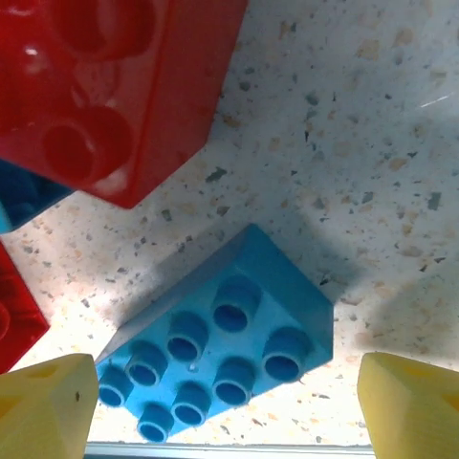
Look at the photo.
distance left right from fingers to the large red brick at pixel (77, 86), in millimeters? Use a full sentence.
The side-to-side move that centers the gripper on the large red brick at pixel (77, 86) is 21 mm to the left.
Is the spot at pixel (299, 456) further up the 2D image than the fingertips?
No.
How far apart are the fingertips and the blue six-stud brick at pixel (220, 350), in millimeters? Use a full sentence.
The blue six-stud brick at pixel (220, 350) sits 8 mm from the gripper's fingertips.
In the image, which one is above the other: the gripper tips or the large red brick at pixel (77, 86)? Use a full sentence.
The large red brick at pixel (77, 86) appears above the gripper tips in the image.
